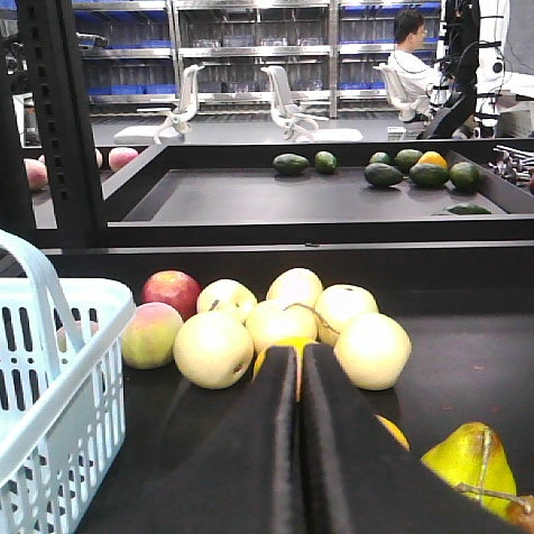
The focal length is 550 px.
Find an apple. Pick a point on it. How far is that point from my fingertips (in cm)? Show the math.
Where the fingertips would meet: pixel (295, 386), depth ≈ 12.0 cm
Apple: pixel (213, 348), depth ≈ 58.1 cm
Ahead = object depth − fingertip depth = 58.1 − 12.0 = 46.1 cm
Right of the fingertips ≈ -8.6 cm
Down from the fingertips ≈ 7.5 cm
Distance = √(ahead² + right² + down²) = √(46.1² + (-8.6)² + 7.5²) = 47.5 cm
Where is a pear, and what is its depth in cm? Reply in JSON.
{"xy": [470, 458], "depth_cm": 40.0}
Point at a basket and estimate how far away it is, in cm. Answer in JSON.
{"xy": [31, 421], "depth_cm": 32.4}
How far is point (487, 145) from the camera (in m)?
1.56
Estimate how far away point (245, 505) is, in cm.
6.2
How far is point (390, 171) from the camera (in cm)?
134.4
